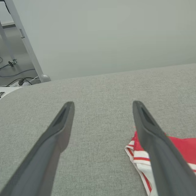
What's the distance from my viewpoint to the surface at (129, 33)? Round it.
About 22 in.

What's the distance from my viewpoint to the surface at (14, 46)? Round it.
About 72 in.

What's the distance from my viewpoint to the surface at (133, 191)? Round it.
About 8 in.

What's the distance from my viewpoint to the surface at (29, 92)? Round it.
About 16 in.

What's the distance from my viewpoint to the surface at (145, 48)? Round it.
About 23 in.

